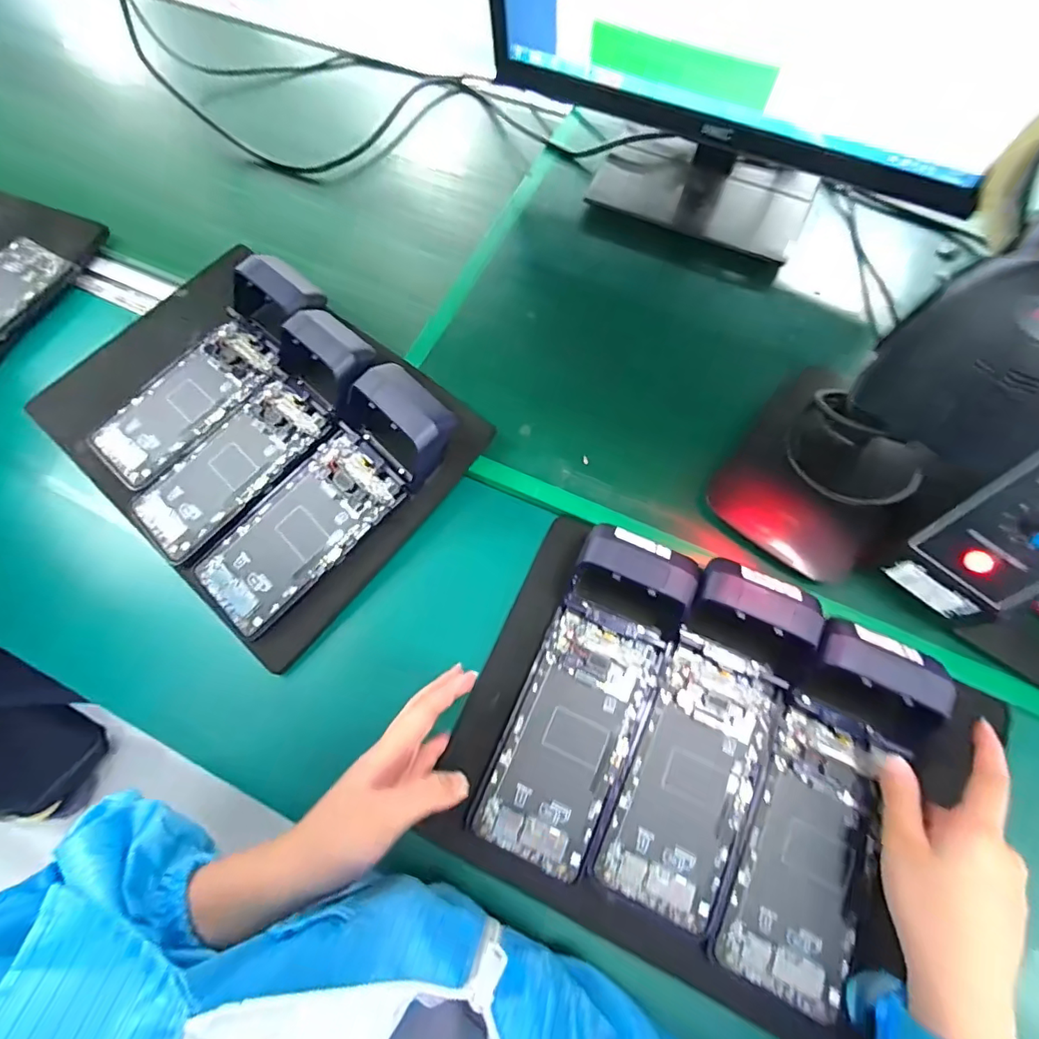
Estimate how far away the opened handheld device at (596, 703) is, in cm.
33.8
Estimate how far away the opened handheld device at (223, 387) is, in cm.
42.8
